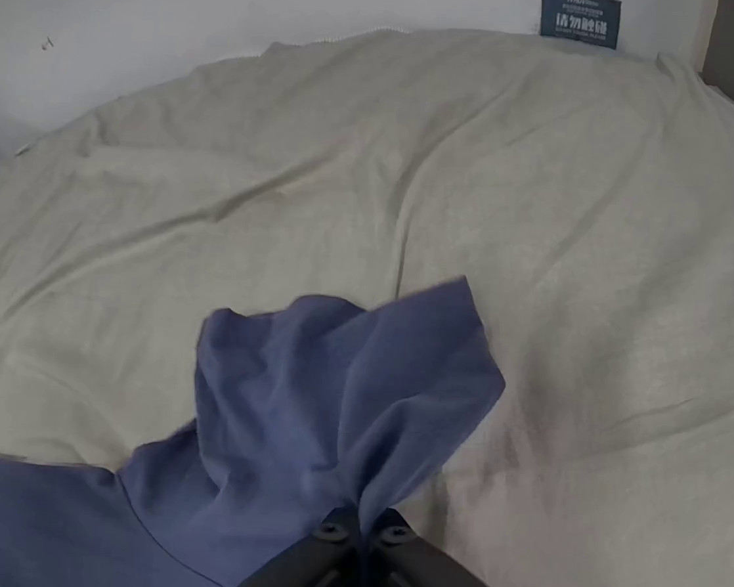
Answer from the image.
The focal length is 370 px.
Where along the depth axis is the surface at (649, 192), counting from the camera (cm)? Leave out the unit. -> 25
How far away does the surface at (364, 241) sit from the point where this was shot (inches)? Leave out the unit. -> 10
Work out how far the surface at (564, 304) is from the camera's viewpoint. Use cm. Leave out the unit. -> 20
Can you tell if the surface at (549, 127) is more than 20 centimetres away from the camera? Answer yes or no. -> Yes.
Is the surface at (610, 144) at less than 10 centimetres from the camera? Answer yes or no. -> No.
